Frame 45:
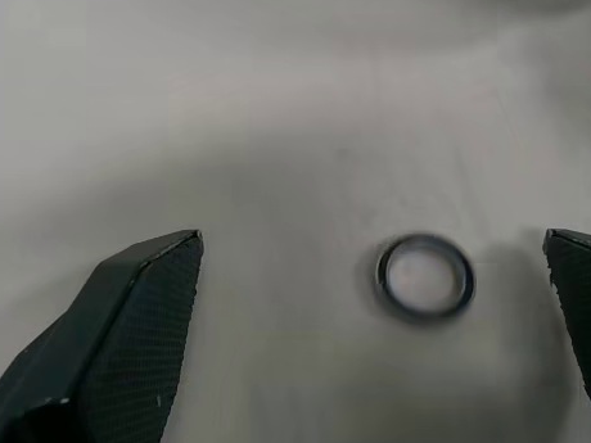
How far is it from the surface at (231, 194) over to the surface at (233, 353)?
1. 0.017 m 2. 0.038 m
2.
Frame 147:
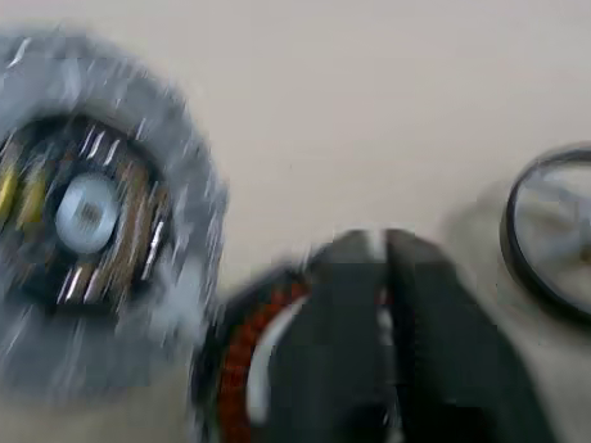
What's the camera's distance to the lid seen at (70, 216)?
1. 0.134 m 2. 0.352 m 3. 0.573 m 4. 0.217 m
1.
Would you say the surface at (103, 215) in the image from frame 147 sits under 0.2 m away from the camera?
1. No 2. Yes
2.
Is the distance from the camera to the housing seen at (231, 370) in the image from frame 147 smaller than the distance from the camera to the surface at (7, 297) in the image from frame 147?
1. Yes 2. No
2.
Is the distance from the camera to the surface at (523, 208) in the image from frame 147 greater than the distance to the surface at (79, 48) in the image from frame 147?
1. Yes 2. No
1.
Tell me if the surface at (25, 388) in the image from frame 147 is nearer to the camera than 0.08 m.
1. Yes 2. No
2.
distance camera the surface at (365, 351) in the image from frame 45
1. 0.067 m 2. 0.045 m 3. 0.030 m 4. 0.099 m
4.
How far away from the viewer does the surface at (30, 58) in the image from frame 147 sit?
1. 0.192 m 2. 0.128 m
2.
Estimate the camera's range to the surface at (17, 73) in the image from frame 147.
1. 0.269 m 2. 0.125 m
2.
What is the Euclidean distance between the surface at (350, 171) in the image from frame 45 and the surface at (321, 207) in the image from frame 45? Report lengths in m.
0.013 m
